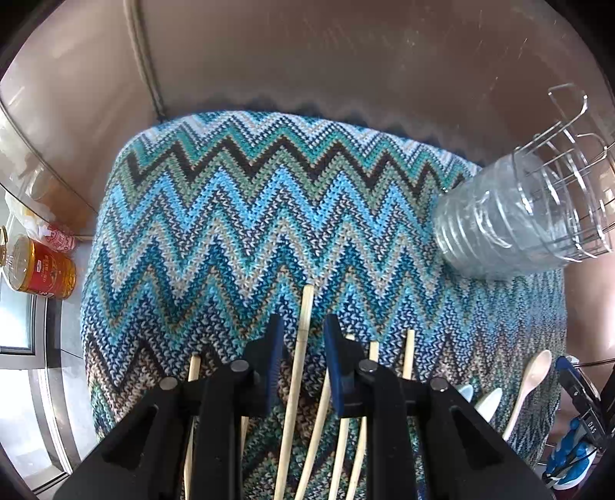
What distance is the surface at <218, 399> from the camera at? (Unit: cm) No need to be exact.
6 centimetres
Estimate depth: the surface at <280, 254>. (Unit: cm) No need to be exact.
15 centimetres
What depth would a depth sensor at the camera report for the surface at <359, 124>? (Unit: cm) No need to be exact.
20 centimetres
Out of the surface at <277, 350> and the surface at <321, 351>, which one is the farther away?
the surface at <321, 351>
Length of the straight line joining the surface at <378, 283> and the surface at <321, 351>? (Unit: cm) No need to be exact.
6 centimetres
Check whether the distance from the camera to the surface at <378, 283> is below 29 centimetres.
yes
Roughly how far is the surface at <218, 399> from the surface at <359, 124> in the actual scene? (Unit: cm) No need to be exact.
24 centimetres
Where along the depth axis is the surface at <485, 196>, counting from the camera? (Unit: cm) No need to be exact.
11 centimetres
